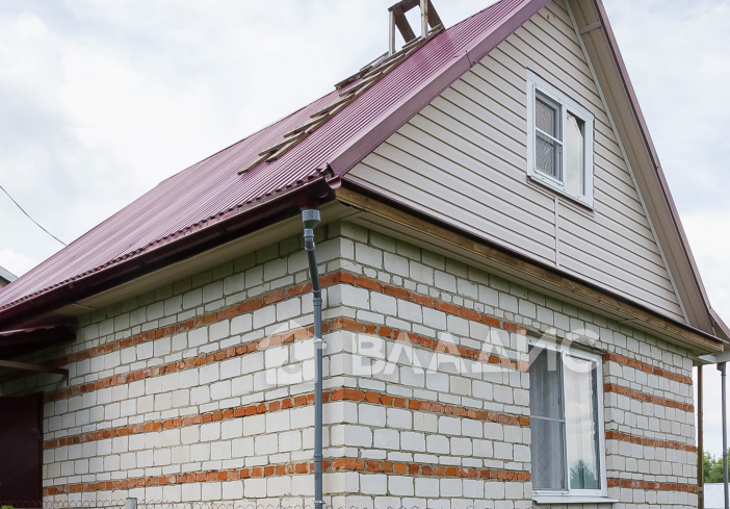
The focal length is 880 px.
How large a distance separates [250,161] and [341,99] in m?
1.54

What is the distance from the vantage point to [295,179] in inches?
224

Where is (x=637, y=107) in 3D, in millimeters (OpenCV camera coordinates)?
(2917, -1545, 9416)

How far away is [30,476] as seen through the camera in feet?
27.1

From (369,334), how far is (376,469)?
0.90 metres

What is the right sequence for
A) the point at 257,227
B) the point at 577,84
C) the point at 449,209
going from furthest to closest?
the point at 577,84 > the point at 449,209 > the point at 257,227

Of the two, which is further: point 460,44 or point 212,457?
point 460,44

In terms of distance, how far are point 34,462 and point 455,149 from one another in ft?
15.9

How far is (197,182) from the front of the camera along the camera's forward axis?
10.6 metres

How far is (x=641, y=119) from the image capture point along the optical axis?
9.46 meters

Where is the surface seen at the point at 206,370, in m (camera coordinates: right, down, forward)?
(-1.19, 0.88, 6.67)

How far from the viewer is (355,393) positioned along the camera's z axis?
18.5ft

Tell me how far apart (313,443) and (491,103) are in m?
3.64

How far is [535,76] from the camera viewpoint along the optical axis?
8.52 meters

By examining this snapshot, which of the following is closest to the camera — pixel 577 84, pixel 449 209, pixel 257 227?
pixel 257 227

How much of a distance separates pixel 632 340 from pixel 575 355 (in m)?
1.12

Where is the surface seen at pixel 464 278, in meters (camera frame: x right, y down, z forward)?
(0.77, 0.19, 6.76)

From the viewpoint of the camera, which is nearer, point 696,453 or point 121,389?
point 121,389

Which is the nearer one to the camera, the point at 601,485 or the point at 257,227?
the point at 257,227

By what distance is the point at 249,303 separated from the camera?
6.41m

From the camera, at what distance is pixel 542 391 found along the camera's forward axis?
296 inches

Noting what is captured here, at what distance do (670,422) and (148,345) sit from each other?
5.42m

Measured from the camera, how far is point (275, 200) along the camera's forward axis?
5.57 meters
